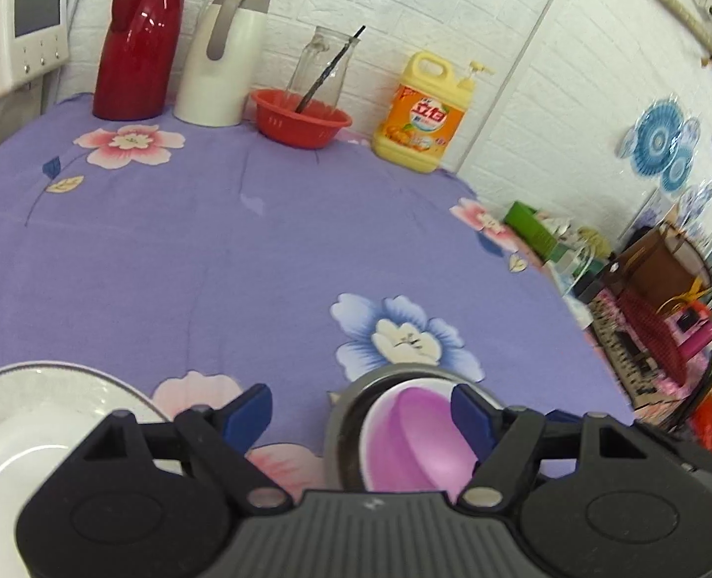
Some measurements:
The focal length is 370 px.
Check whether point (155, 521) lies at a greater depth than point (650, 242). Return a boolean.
False

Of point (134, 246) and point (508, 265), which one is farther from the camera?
Point (508, 265).

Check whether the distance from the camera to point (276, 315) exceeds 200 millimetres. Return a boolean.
True

